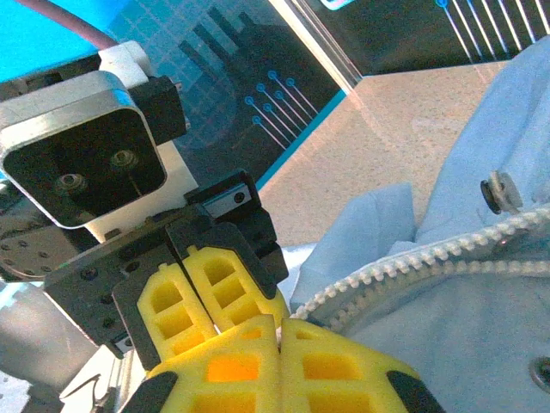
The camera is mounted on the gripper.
<question>Seen from the camera, which is farther off, the spot at (x=147, y=28) or the spot at (x=208, y=273)?</question>
<answer>The spot at (x=147, y=28)</answer>
<question>Work out how far the spot at (x=197, y=296) is from the camera's viewpoint.</question>
<answer>About 124 mm</answer>
<question>Does the gap between the lens and the spot at (x=224, y=263) exceed 70 mm?</question>
<answer>Yes</answer>
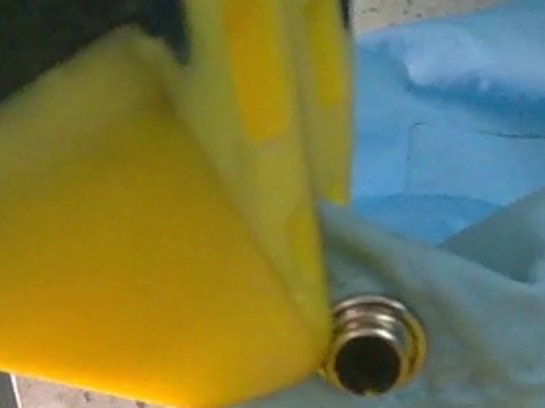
<question>Seen from the camera, which is farther off, the spot at (x=165, y=358) or the spot at (x=368, y=41)?</question>
<answer>The spot at (x=368, y=41)</answer>
<question>Work out how far the spot at (x=497, y=14) is from the camera's viewpoint.</question>
<answer>About 246 mm</answer>
<question>Does the gap between the lens and the metal snap at (x=372, y=346) exceed 30 mm?</question>
<answer>Yes</answer>
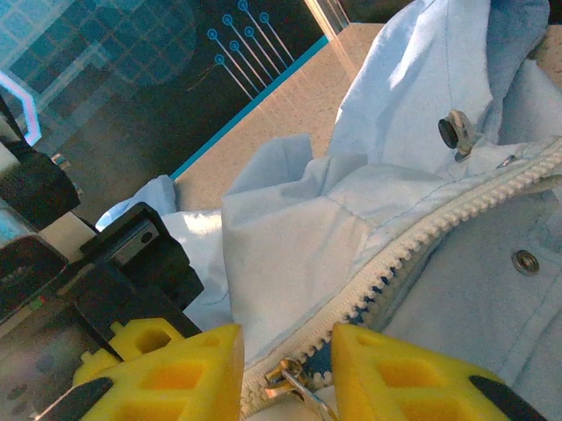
<question>Seen from the camera, which is farther off, the spot at (x=355, y=99) or the spot at (x=196, y=183)?</question>
<answer>The spot at (x=196, y=183)</answer>
<question>Work out how far the spot at (x=357, y=95) is from the camera's viewpoint.</question>
<answer>About 309 mm</answer>
<question>Does the gap between the lens and the spot at (x=263, y=27) exceed 400 mm?</question>
<answer>Yes</answer>
